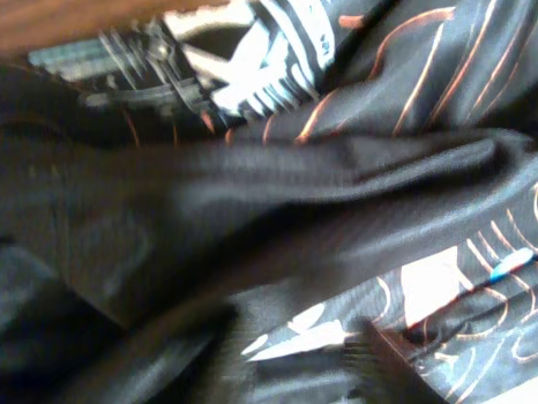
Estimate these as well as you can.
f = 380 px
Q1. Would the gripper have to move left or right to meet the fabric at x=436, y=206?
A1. right

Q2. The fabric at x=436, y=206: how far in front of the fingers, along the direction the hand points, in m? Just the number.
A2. 0.012

